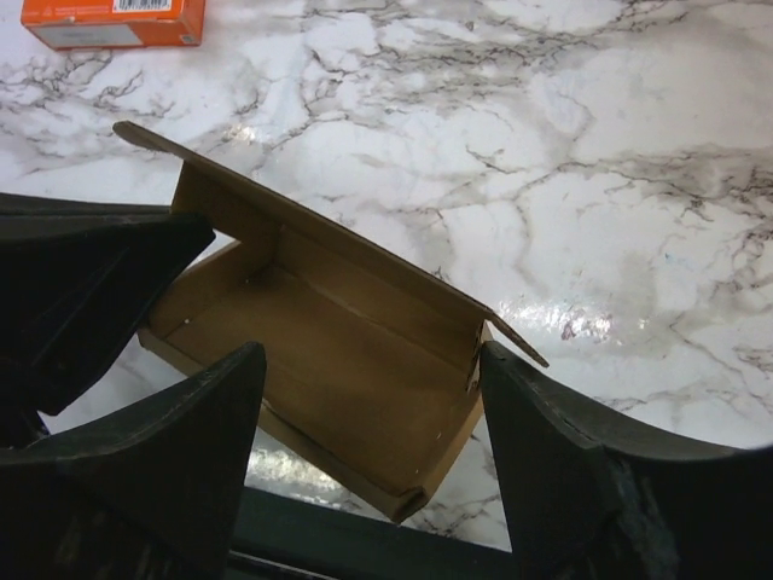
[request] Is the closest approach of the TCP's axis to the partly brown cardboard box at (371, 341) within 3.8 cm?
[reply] no
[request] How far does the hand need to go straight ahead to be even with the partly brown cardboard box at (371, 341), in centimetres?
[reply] 4.5 cm
